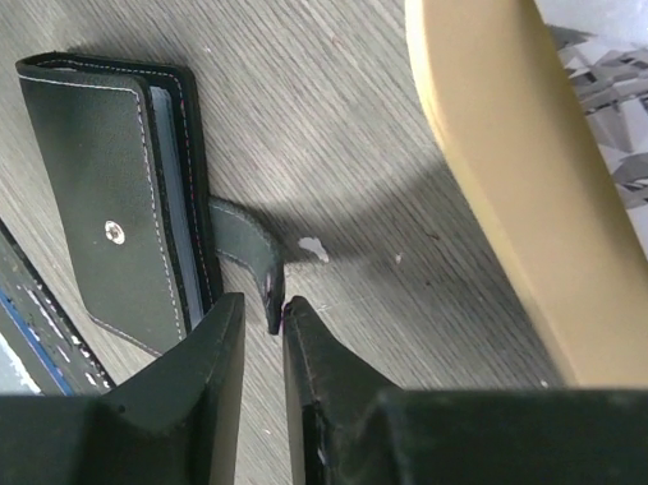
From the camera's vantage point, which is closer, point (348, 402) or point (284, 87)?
point (348, 402)

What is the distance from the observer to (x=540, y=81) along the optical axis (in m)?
0.09

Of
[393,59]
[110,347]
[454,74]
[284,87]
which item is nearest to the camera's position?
[454,74]

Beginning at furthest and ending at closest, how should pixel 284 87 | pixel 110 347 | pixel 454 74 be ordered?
pixel 110 347 > pixel 284 87 > pixel 454 74

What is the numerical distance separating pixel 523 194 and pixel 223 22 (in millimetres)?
98

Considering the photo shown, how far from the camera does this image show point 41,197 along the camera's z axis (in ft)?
0.82

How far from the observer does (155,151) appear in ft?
0.50

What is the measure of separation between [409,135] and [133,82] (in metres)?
0.07

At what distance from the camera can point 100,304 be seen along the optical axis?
0.684ft

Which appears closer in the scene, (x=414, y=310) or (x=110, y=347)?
(x=414, y=310)

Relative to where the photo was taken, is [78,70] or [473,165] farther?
[78,70]

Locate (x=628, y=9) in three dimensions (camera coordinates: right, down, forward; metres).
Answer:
(0.042, -0.032, 0.080)

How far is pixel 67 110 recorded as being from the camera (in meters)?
0.16

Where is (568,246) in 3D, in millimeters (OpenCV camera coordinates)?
(35, 1, 83)

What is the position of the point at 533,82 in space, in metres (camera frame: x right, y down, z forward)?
(0.032, -0.025, 0.087)

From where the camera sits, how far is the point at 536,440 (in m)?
0.03

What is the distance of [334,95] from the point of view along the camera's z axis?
13.4 centimetres

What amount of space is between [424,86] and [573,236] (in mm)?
34

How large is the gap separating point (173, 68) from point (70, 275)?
15.6cm

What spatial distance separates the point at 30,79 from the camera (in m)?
0.17

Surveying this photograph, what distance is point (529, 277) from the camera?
76mm

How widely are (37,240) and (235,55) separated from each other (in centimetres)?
18.7

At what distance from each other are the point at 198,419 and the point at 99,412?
0.104 feet
